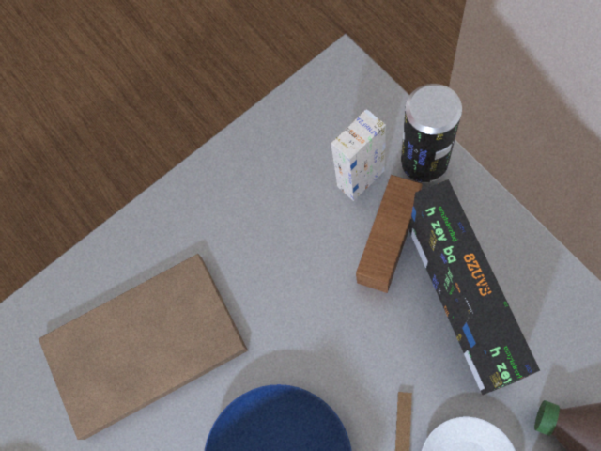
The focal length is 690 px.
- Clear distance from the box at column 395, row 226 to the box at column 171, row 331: 13.6 cm
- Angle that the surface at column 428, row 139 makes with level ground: 90 deg
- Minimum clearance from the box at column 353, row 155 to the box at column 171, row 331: 17.2 cm
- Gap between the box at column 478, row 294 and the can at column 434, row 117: 4.4 cm
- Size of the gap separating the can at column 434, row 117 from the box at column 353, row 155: 1.9 cm
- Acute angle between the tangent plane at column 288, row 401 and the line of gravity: 52 deg
